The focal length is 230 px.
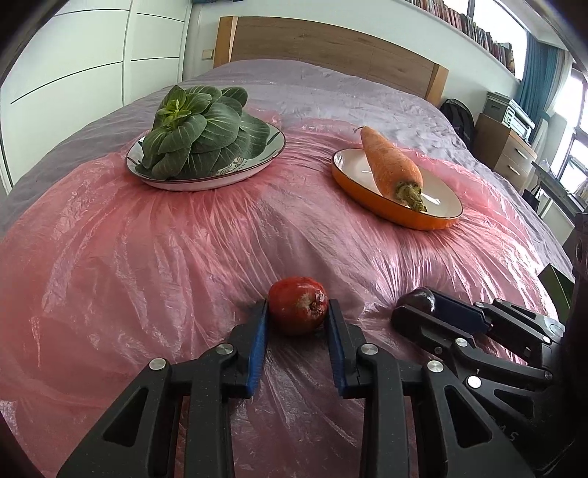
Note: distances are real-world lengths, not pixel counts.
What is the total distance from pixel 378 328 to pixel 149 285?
128mm

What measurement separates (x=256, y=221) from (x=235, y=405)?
0.115 m

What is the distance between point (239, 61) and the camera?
0.875 meters

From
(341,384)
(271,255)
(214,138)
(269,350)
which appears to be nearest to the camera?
(341,384)

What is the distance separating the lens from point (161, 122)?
157 millimetres

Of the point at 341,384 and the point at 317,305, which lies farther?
the point at 317,305

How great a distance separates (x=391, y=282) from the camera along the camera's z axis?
0.138m

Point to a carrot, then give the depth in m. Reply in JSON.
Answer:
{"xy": [390, 166], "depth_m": 0.200}

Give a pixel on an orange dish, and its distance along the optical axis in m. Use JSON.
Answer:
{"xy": [404, 217], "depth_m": 0.187}

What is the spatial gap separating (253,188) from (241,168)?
0.85 inches

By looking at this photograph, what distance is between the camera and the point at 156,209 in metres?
0.146

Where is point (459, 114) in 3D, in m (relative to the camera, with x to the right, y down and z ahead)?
(1.170, -0.953, 1.067)

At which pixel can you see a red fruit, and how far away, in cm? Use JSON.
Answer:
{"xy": [298, 311], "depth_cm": 10.1}

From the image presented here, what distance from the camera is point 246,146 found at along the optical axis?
187 mm

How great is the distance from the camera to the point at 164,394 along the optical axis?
0.051 m

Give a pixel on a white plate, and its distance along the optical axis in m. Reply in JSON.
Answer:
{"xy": [206, 182], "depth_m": 0.170}

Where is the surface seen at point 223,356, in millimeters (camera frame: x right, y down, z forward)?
(-26, 39, 72)

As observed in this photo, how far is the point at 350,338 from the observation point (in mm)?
85

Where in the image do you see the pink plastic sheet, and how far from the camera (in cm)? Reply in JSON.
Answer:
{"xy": [147, 276], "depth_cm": 10.5}

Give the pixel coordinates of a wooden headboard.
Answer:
[331,40]

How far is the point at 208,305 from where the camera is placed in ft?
0.341

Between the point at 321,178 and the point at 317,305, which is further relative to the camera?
the point at 321,178

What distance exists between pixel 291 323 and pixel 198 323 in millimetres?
45
